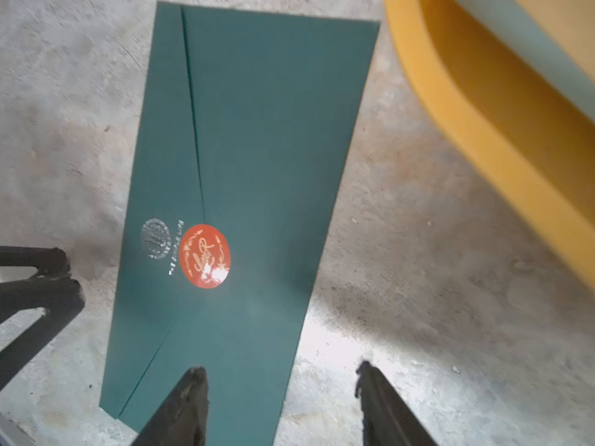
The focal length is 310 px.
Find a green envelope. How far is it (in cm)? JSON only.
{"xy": [255, 85], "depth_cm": 14.4}
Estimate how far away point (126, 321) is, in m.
0.181
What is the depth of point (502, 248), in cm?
11.4
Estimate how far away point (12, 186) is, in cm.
21.0
